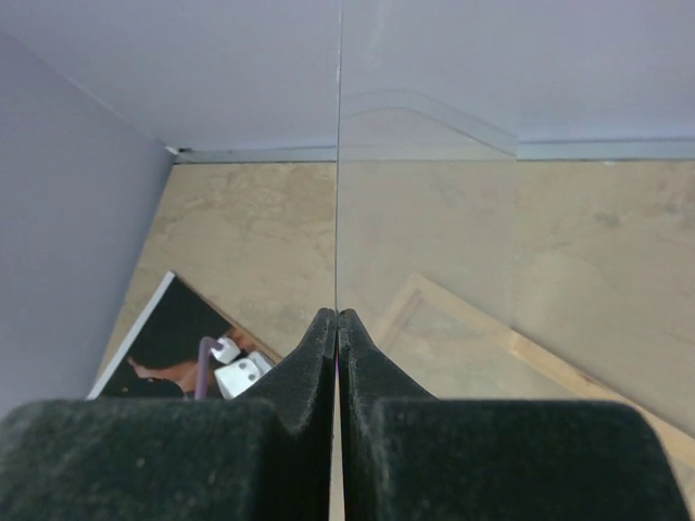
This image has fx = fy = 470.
Using depth, how far is point (328,265) from point (672,227)? Tell me briefly. Roughly 38.6 cm.
Estimate, in the real 3D scene, the distance from point (112,66) to point (677,397). Tell me briefly. approx 77.3 cm
Could you work out the distance between point (619,206) and point (75,272)? Tell me briefly. Looks like 77.7 cm.
depth of point (328,265)
Answer in a sentence. Its depth is about 63.1 cm.
Give the range difference of point (75,272) relative to point (112,66). Tell me briefly. Estimated 10.4 cm.
what depth is point (619,206) at
Tell me briefly. Roughly 49.5 cm.
Report the depth value at point (677,397). Tell me briefly. Roughly 41.8 cm from the viewpoint.
